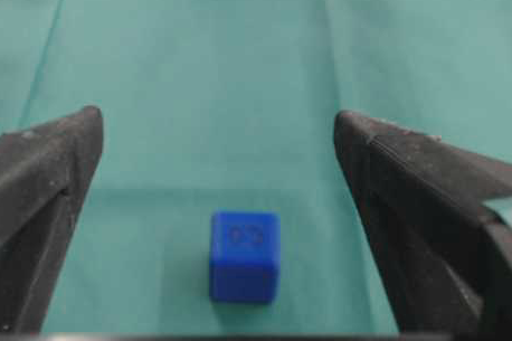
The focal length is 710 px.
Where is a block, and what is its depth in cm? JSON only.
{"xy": [245, 256], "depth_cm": 40.0}
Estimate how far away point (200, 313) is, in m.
0.42
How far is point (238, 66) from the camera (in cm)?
57.5
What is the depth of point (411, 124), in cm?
53.4
